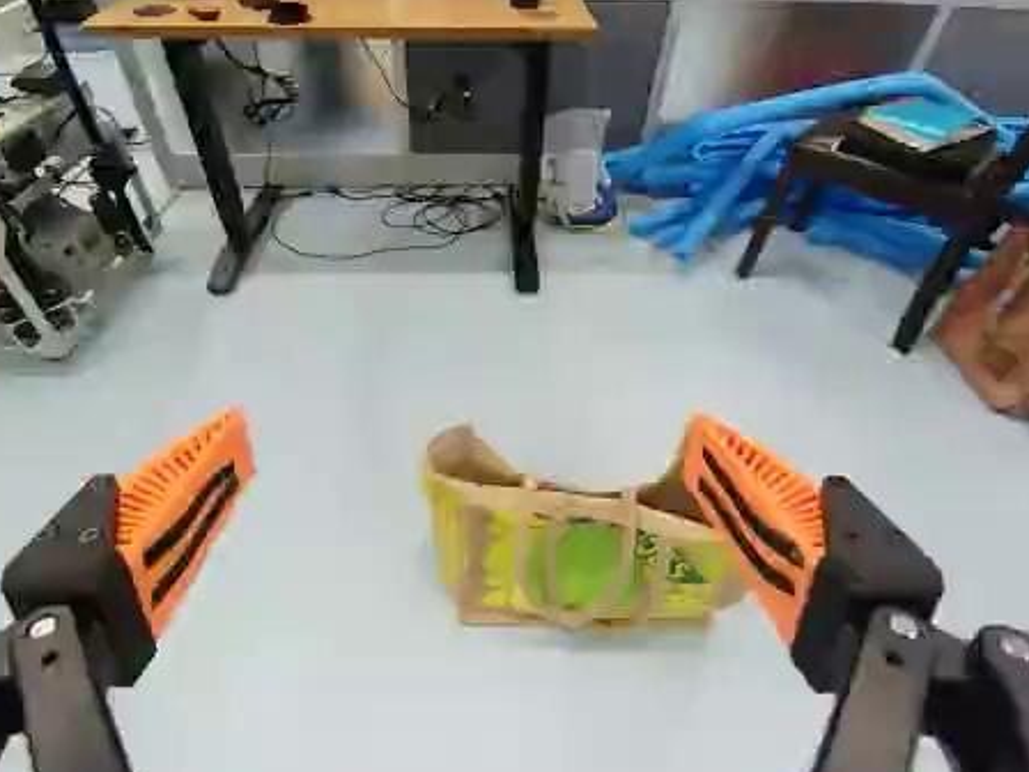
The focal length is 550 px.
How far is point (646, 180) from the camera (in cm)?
188.2
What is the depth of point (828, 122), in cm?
138.1
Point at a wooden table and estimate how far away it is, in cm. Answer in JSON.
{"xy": [368, 17], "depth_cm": 111.6}
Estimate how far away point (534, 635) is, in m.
0.906
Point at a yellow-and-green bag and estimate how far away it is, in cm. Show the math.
Position in the image: (570, 557)
Endpoints: (428, 509), (711, 617)
Size in the image = √((711 - 428)² + (617 - 509)²) = 303 px
True size ≈ 47.1 cm
Distance = focal length · true size / size in the image = 550 · 47.1 / 303 = 85.5 cm
